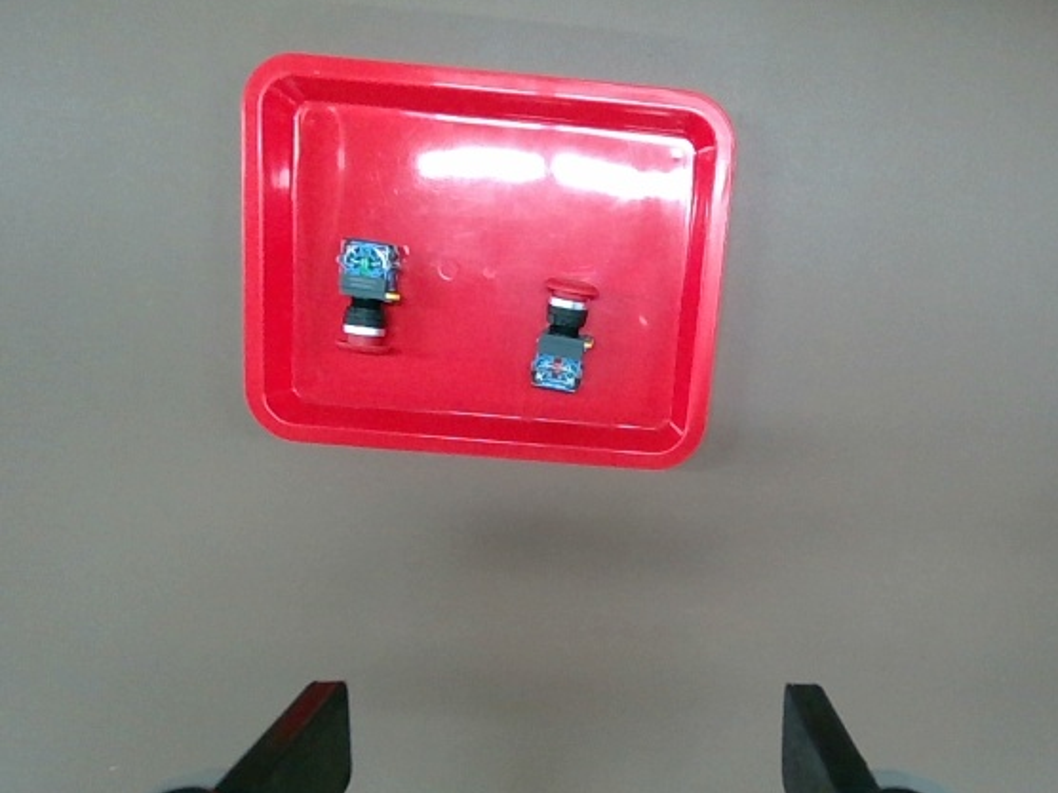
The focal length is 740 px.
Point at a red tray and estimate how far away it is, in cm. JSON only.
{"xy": [514, 183], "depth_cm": 53.0}
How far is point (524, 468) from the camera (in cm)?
57.2
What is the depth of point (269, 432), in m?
0.563
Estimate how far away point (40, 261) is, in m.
0.534
